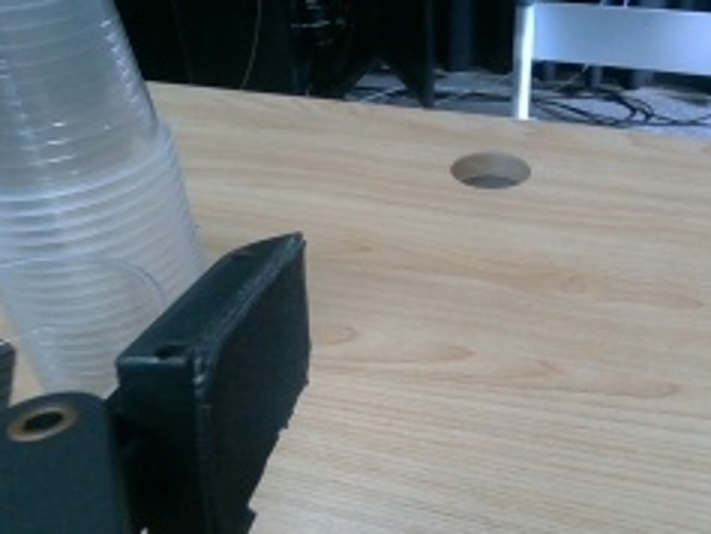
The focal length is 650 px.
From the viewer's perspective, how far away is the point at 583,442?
0.735 ft

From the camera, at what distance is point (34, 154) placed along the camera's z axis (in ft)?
0.687

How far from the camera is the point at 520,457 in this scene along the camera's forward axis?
22.3cm

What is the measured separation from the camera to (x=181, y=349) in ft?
0.247

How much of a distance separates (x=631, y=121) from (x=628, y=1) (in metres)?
0.355

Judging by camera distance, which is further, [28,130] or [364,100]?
[364,100]

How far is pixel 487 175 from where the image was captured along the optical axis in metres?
0.422

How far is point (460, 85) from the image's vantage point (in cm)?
214.6

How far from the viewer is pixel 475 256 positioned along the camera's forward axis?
325 mm

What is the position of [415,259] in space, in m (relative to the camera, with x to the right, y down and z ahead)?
(0.031, -0.004, 0.327)

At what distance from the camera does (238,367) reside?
0.267 ft

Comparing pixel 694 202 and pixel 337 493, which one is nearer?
pixel 337 493

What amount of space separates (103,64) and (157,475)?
0.169m

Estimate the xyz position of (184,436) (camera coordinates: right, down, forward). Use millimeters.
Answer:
(-18, 18, 75)

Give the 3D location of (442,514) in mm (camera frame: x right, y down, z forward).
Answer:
(29, 80, 210)

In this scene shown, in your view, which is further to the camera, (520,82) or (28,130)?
(520,82)

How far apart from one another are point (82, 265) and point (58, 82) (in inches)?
2.26

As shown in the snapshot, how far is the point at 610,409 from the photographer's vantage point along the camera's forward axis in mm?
235

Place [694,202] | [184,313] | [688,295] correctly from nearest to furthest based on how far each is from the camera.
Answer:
[184,313]
[688,295]
[694,202]

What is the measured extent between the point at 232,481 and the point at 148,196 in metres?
0.168

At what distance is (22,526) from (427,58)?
5.678 ft

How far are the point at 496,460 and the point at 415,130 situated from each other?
0.938 feet

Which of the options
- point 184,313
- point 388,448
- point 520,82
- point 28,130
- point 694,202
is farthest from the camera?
point 520,82
